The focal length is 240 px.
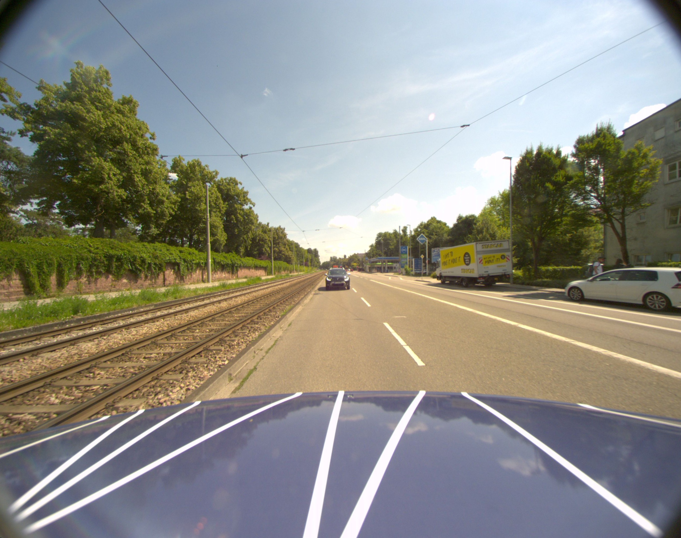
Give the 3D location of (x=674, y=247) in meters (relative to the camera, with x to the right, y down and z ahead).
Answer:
(20.34, -1.48, 14.62)

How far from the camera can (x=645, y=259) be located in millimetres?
18512

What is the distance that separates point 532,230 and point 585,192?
442cm

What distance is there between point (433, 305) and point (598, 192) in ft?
45.4

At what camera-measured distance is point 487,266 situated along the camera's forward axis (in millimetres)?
17219

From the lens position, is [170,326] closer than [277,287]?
Yes

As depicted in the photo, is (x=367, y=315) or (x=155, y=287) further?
(x=155, y=287)

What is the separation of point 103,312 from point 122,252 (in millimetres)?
8686

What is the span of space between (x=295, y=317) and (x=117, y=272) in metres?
14.2

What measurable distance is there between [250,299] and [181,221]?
27617 mm

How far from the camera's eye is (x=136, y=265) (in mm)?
16122

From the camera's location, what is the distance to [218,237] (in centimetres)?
2876

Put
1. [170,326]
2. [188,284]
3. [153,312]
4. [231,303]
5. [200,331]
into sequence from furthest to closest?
[188,284]
[231,303]
[153,312]
[170,326]
[200,331]

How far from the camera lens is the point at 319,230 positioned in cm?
2565

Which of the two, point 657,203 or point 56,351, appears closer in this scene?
point 56,351

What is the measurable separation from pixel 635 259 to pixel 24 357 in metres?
30.2

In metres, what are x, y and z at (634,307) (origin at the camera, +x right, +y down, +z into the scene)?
(10.34, 1.27, 8.44)

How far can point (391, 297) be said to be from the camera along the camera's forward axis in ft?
43.7

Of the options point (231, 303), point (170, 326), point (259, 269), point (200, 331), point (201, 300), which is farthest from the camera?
point (259, 269)

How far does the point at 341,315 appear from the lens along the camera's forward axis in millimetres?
8724

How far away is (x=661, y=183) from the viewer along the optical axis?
15240mm

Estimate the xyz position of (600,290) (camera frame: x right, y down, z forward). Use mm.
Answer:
(10263, 756, 9491)

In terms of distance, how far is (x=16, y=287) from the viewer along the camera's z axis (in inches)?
425
